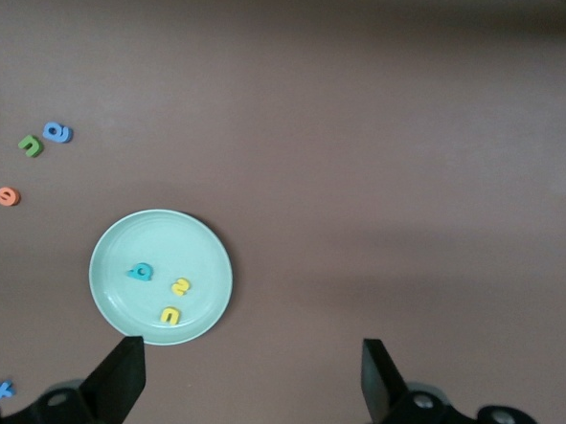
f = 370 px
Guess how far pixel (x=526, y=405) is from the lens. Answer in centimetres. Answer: Approximately 59.0 centimetres.
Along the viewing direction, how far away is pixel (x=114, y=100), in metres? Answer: Approximately 0.505 metres.
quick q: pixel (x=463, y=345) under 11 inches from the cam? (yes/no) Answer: No.
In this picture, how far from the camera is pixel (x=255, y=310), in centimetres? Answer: Approximately 55.4 centimetres.
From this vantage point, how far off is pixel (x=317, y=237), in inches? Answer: Approximately 21.3 inches.
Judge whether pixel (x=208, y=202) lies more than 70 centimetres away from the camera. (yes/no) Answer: No.
